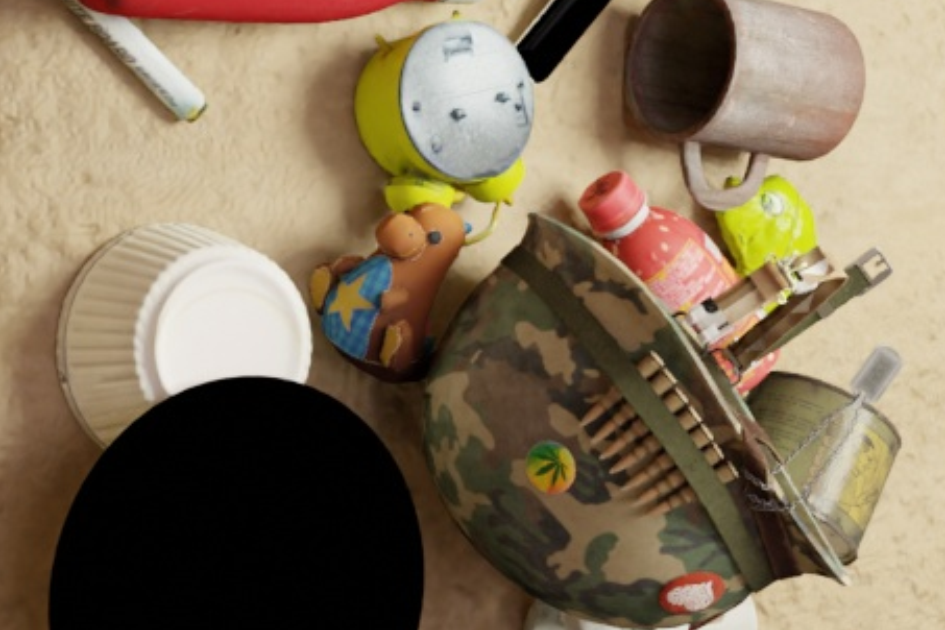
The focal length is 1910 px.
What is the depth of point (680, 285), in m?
1.01
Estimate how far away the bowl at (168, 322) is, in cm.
87.2
